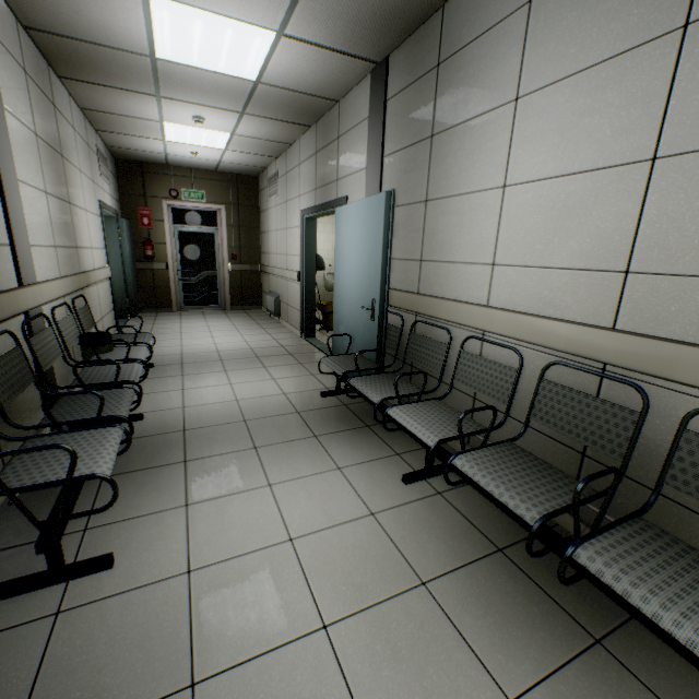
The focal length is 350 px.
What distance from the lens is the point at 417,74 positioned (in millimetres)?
2924

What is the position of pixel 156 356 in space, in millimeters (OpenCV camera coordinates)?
(-2745, 101, 4977)

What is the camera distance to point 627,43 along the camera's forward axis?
1.59 m

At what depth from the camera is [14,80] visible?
2.80 meters

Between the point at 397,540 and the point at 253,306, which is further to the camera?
the point at 253,306

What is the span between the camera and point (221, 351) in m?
5.37

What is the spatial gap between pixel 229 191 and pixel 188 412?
690 cm

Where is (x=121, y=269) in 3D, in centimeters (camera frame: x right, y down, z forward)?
(-469, -165, 720)

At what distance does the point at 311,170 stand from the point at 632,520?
544 cm

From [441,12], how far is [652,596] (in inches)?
144

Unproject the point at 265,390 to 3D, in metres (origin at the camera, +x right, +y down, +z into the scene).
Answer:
(-0.93, 0.46, 3.90)

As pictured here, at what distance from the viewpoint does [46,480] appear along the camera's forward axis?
1567mm

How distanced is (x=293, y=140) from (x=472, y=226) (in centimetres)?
453

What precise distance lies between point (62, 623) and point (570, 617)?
7.00ft

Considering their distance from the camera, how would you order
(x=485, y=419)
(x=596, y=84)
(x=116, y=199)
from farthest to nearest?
1. (x=116, y=199)
2. (x=485, y=419)
3. (x=596, y=84)

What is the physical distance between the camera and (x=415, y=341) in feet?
10.2

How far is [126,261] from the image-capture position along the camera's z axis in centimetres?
724

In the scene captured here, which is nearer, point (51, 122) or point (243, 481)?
point (243, 481)

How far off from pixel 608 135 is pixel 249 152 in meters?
6.38

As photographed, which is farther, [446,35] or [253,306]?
[253,306]

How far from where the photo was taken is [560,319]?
1.93 metres

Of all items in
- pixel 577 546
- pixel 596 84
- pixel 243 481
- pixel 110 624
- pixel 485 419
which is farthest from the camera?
pixel 485 419

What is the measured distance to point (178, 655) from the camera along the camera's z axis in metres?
1.32
